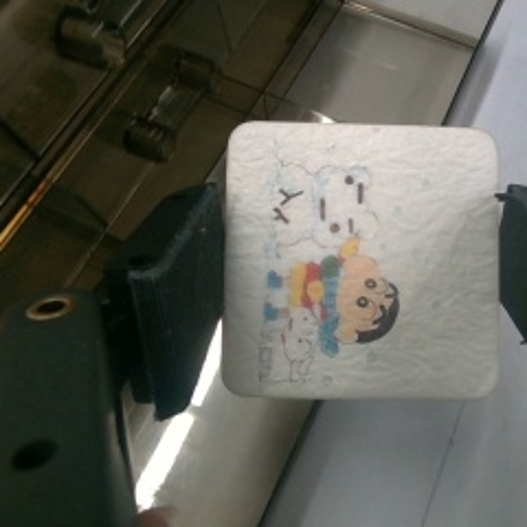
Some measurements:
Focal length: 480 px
Q1. Width across the square cartoon coaster, please. Answer in millimeters.
A1. 60 mm

